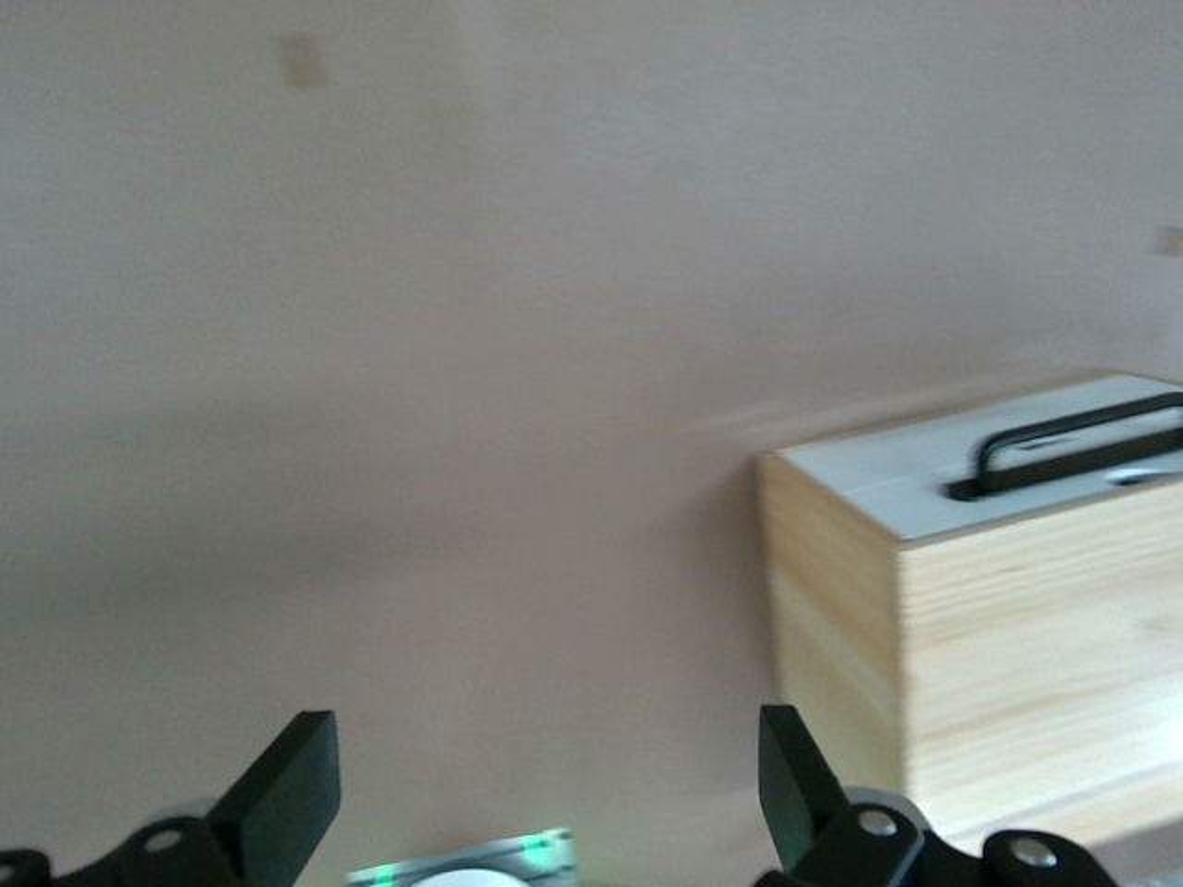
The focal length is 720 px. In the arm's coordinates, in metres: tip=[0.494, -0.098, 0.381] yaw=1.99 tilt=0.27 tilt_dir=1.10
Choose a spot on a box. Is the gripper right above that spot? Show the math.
Box: at (999, 629)
Spot straight below the gripper: (490, 384)
Gap right in the picture ~ 0.280 m
Gap up in the picture ~ -0.119 m
Picture right, in the arm's axes = (cos(yaw), sin(yaw)) = (cos(1.99), sin(1.99)) = (-0.407, 0.913)
Picture up, in the arm's axes = (-sin(yaw), cos(yaw)) = (-0.913, -0.407)
Move = gap right * picture right + gap up * picture up = 0.280 * (-0.407, 0.913) + (-0.119) * (-0.913, -0.407) = (-0.005, 0.304) m
New position = tip + move = (0.494, -0.098) + (-0.005, 0.304) = (0.489, 0.206) m
Distance to move = sqrt((-0.005)**2 + 0.304**2) = 0.304 m
Lined up (within 0.02 m)? 0.304 >= 0.02, so no
